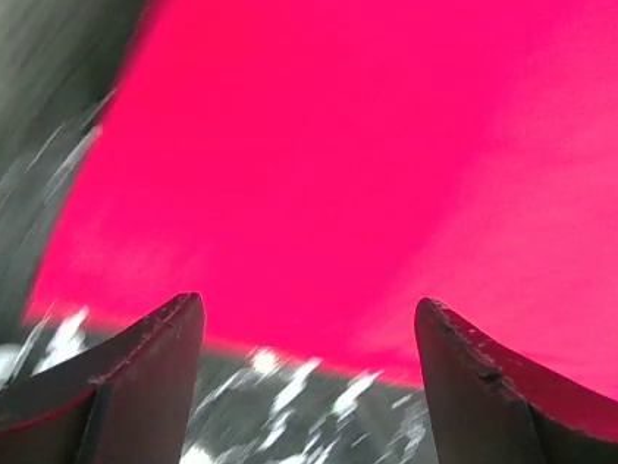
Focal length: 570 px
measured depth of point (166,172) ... 209 millimeters
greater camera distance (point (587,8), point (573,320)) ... point (573,320)
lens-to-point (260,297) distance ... 244 millimeters
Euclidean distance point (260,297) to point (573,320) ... 185 millimeters
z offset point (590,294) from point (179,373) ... 184 millimeters
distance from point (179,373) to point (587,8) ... 223 millimeters
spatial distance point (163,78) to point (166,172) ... 34 millimeters
